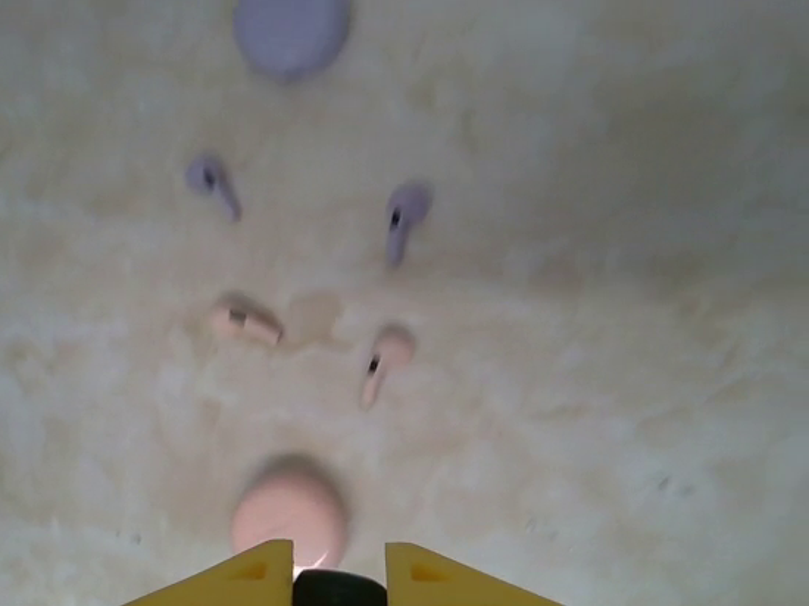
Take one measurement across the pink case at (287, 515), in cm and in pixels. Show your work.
True size: about 4.5 cm
Edge pixels: (240, 503), (346, 531)
Apparent size = sqrt((346 - 240)^2 + (531 - 503)^2) = 110 px
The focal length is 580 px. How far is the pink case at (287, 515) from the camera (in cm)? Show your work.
Depth = focal length * true size / apparent size = 580 * 4.5 / 110 = 23.7 cm
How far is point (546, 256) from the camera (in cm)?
23.3
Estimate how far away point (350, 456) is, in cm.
24.8
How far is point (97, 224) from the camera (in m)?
0.279
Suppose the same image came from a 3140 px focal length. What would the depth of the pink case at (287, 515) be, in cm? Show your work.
Depth = focal length * true size / apparent size = 3140 * 4.5 / 110 = 128.5 cm
